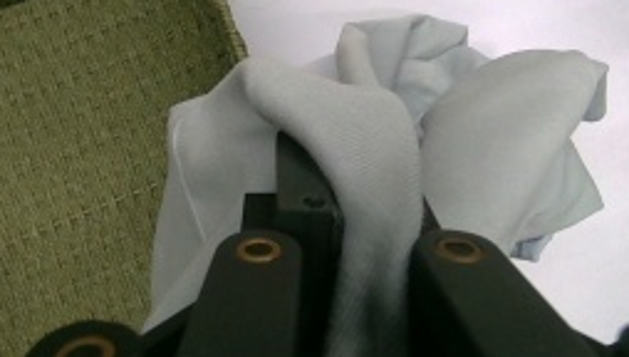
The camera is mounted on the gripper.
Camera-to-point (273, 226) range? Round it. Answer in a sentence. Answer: Point (273, 226) sits about 8 centimetres away.
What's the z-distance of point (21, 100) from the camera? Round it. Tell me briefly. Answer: Around 38 centimetres.
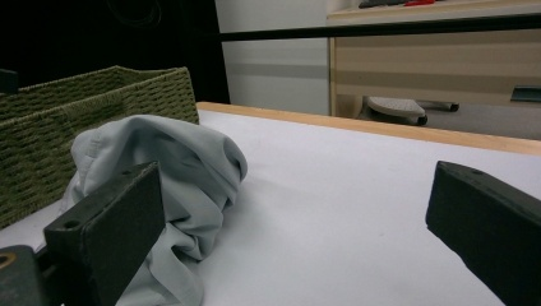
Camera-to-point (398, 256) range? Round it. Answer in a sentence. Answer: Point (398, 256) sits about 25 centimetres away.
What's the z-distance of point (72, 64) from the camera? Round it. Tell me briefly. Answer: Around 125 centimetres.
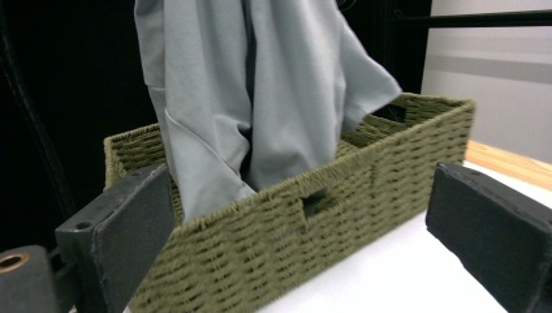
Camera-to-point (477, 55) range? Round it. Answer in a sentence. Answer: Point (477, 55) sits about 126 centimetres away.
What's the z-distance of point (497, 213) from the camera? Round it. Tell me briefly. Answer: Around 7 centimetres.
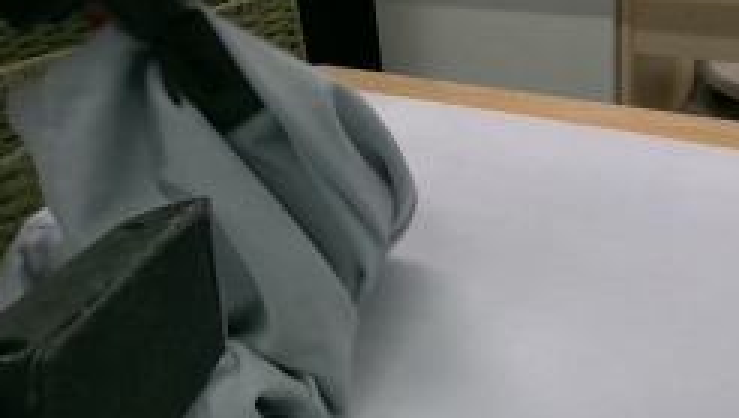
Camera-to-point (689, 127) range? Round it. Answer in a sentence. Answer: Point (689, 127) sits about 49 centimetres away.
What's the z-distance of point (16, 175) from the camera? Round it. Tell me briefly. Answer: Around 43 centimetres.
